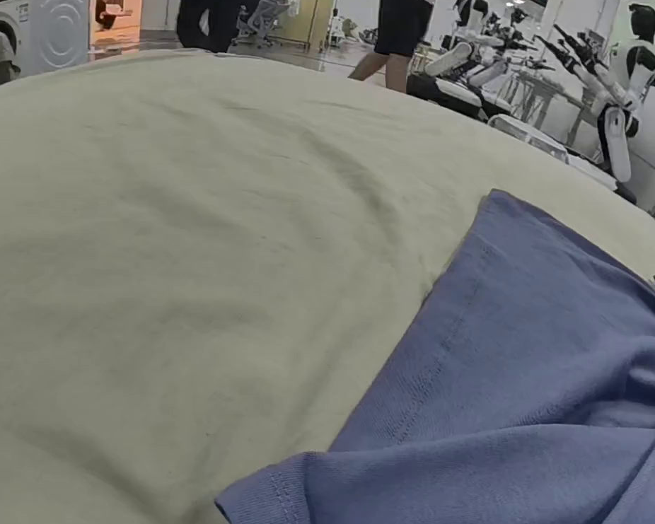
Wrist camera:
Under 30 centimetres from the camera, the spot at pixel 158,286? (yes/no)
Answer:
Yes.
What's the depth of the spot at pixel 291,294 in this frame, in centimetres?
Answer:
Estimated at 18.3 centimetres.
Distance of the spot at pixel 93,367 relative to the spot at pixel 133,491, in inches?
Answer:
I get 2.1 inches.
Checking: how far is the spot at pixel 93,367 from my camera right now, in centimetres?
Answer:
Maybe 12.8 centimetres.
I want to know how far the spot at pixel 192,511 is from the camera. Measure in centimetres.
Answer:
Looks like 9.7 centimetres.
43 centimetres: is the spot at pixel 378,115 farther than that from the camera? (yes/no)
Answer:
Yes.
